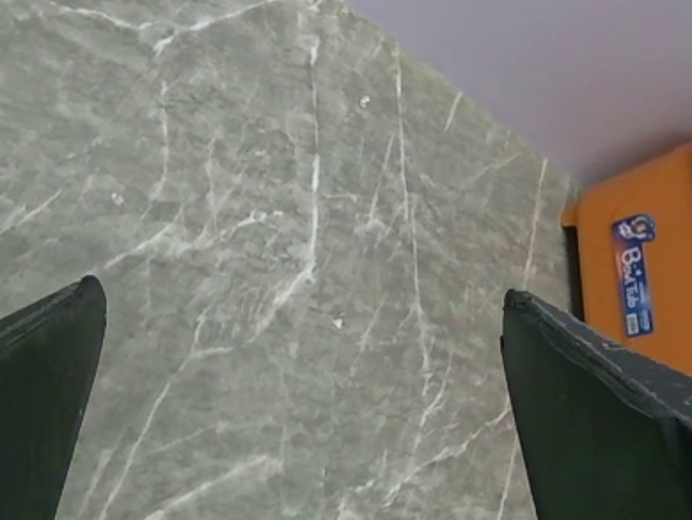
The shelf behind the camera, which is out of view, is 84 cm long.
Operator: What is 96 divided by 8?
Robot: 12
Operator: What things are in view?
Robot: A grey marbled surface, a plain pale purplish surface, an orange tub with a label, and gripper fingers
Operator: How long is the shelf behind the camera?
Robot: The shelf is 84 cm long.
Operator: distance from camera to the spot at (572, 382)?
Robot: 4.3 inches
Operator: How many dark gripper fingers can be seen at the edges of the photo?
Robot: Two
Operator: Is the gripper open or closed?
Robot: The gripper is open.
